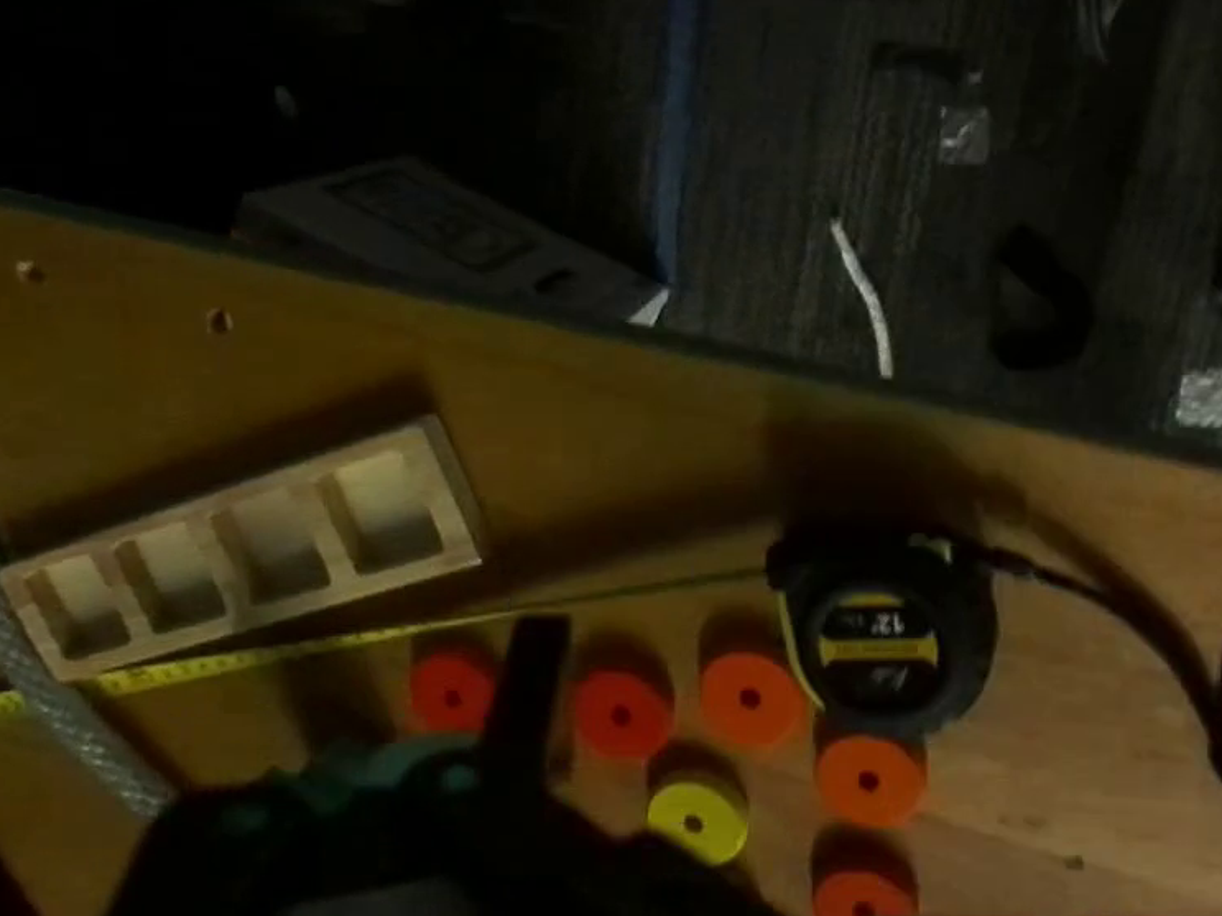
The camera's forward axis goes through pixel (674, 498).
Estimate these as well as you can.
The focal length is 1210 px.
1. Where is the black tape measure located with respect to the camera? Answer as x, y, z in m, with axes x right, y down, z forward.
(0.062, 0.027, 0.356)
